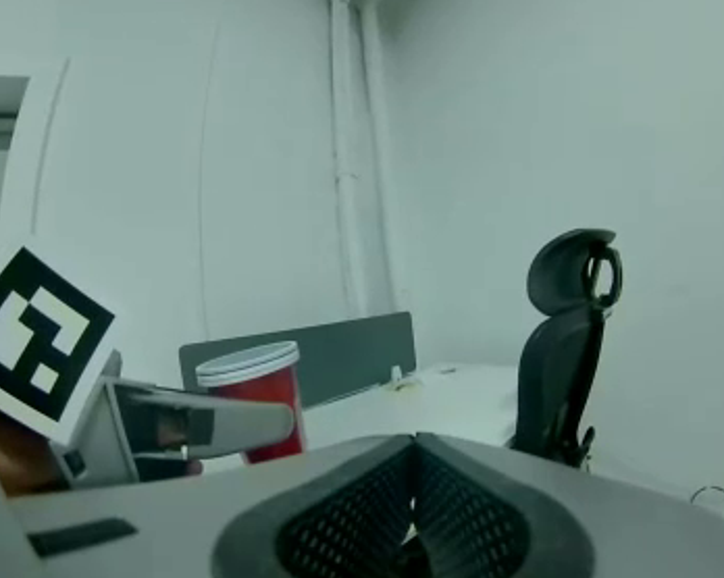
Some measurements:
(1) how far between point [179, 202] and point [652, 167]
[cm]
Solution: 143.3 centimeters
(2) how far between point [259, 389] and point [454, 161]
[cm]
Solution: 124.1 centimeters
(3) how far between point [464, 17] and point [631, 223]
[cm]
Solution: 116.9 centimeters
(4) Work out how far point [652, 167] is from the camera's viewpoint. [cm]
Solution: 67.6 centimeters
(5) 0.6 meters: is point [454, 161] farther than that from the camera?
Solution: yes
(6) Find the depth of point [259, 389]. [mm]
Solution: 202 millimeters
